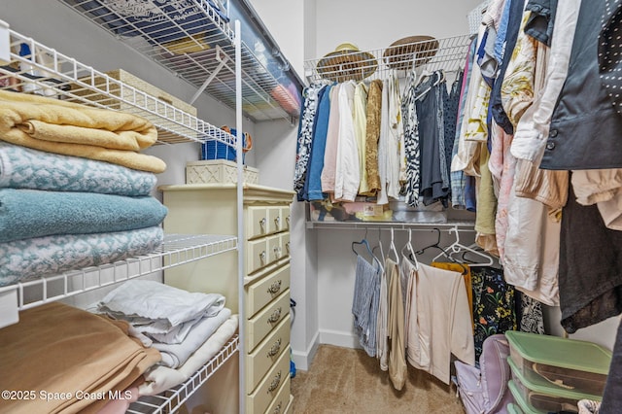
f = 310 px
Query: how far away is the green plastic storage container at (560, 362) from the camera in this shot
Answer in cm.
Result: Its depth is about 119.3 cm.
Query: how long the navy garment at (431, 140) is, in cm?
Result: close to 64.5 cm
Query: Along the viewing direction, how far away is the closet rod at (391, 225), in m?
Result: Depth: 1.947 m.
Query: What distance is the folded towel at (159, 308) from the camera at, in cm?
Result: The depth is 94.0 cm.
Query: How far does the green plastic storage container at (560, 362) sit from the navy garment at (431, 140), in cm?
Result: It comes to 107.0 cm.
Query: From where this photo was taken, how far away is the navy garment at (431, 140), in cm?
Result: Depth: 158.9 cm.
